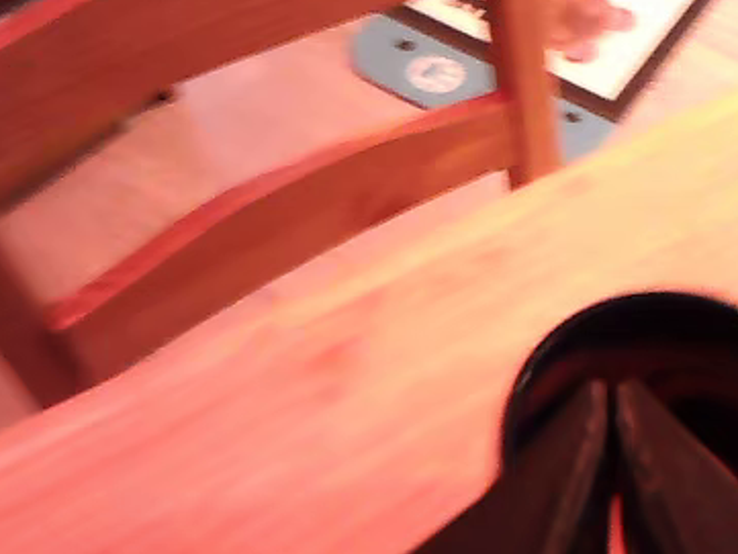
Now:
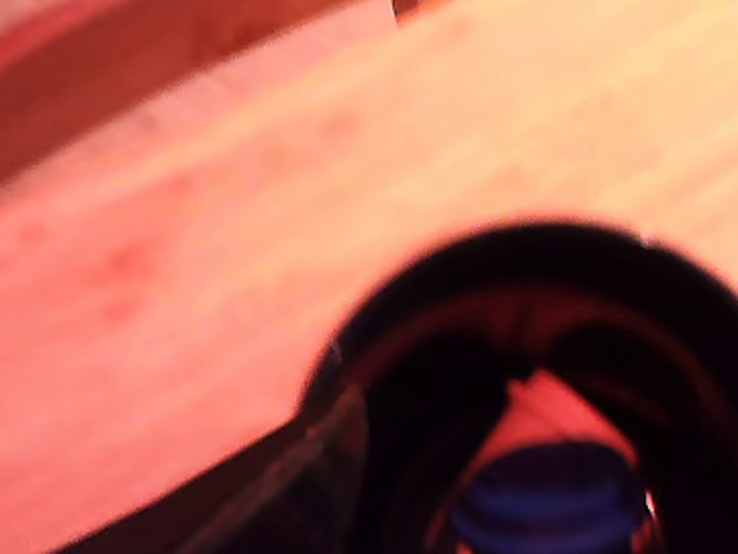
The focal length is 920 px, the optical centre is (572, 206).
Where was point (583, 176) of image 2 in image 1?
hidden
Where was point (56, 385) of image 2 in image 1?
[282, 447]
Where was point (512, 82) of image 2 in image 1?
[622, 224]
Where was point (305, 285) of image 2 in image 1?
[466, 376]
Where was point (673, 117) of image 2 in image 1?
out of view
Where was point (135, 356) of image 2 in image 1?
[340, 427]
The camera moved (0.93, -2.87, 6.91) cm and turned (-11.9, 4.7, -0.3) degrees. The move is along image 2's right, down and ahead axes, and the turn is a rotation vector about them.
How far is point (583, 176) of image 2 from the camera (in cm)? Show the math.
In image 1: hidden, so can't triangulate
Depth by eye ≈ 27.1 cm
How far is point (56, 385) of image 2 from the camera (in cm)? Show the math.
In image 1: (282, 447)
Lens distortion: small
Corrected for the turn = (282, 447) rotated by (11.9, -4.7, 0.3) degrees = (207, 253)
Disparity in x = 207 - 56 = 151 px
Pixels from centre = 207 - 572 = -365 px
Depth = (focal length · move right - pixels from centre · move ahead) / disparity = (920 · 0.93 - (-365) · 6.91) / 151 = (855.6 - (-2522.15)) / 151 = 3377.75 / 151 = 22.4 cm
